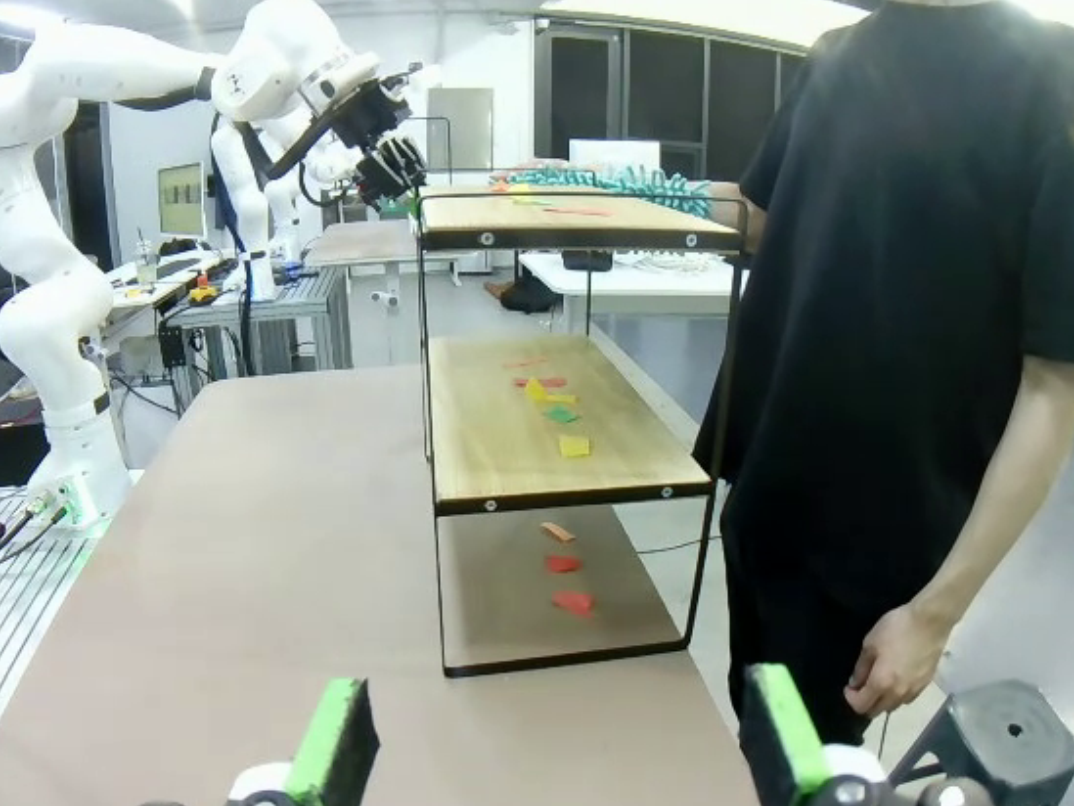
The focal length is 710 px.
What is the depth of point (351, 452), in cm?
95.4
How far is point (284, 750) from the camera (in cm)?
47.8
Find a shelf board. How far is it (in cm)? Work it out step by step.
Location: (495, 447)
Opposite edges: (433, 427), (656, 418)
Size in the image = √((656 − 433)² + (427 − 418)²) = 223 px
Real size ≈ 19.0 cm
Depth = focal length × real size / size in the image = 710 × 19.0 / 223 = 60.5 cm
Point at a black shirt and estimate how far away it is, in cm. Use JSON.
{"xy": [939, 175], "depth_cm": 44.4}
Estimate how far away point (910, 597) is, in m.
0.58
